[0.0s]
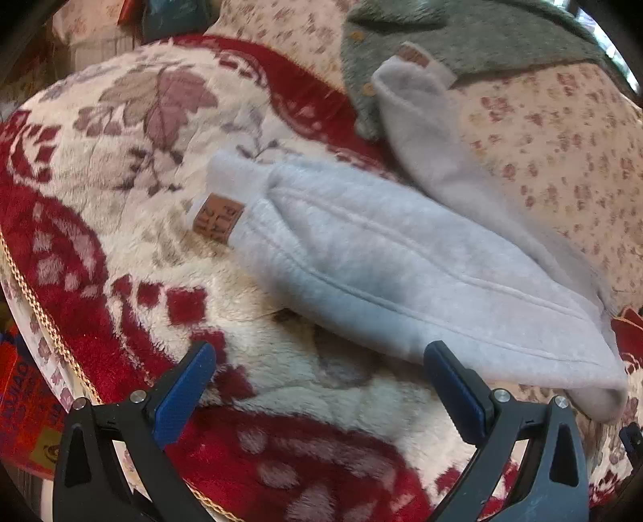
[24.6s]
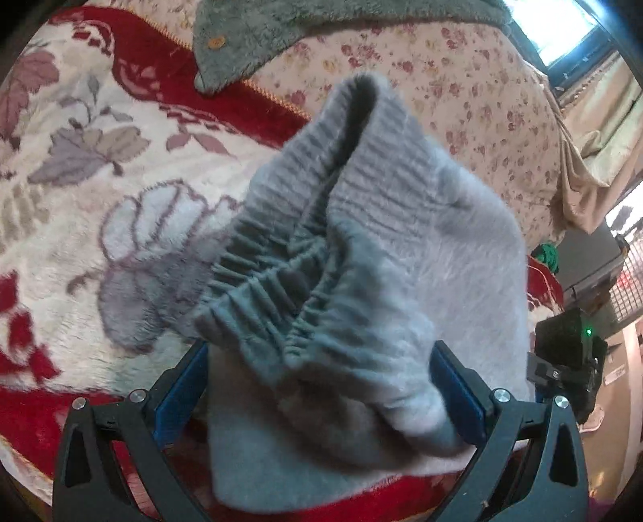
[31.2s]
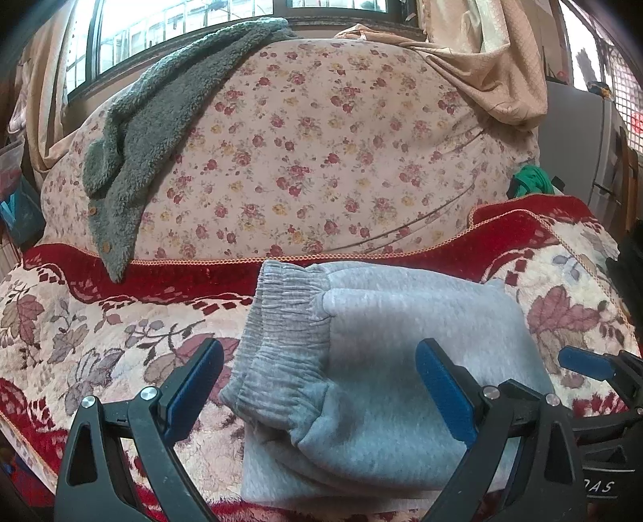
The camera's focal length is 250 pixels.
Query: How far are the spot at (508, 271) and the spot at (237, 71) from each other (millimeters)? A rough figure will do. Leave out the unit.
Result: 692
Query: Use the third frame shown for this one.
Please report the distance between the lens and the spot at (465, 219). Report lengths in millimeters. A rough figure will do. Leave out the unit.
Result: 476
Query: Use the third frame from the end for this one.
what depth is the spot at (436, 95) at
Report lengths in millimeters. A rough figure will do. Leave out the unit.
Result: 240
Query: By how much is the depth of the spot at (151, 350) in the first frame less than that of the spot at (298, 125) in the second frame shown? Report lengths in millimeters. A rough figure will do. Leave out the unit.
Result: 206
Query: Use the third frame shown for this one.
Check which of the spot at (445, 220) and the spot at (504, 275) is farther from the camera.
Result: spot at (445, 220)
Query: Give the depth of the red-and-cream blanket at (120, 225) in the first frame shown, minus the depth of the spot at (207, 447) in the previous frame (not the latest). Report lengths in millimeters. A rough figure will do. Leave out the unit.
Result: 79
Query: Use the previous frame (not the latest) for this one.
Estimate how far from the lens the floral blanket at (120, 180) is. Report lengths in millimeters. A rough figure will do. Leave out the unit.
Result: 135
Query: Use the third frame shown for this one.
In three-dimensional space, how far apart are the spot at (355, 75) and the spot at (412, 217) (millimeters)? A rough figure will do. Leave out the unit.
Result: 346
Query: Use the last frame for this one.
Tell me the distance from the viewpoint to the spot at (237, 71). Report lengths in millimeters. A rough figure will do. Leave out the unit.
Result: 395
